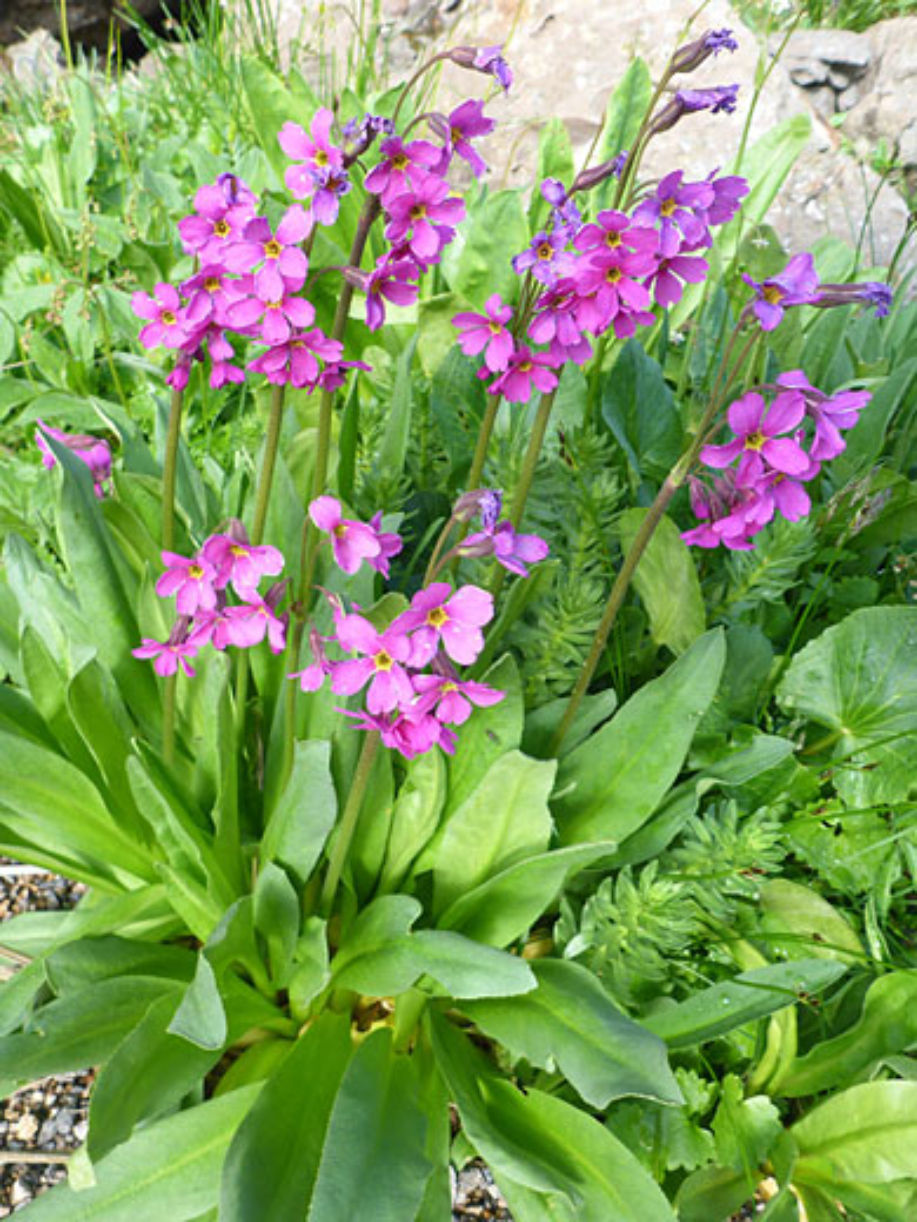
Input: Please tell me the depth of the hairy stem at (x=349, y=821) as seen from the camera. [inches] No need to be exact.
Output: 20
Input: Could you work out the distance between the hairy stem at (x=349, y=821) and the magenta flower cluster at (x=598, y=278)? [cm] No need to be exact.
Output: 20
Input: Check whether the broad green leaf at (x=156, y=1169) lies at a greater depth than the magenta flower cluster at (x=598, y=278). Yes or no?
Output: yes
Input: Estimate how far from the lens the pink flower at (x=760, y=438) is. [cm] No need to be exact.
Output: 46
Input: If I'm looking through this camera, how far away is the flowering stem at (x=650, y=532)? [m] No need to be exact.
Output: 0.50
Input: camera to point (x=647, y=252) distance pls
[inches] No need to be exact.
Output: 17
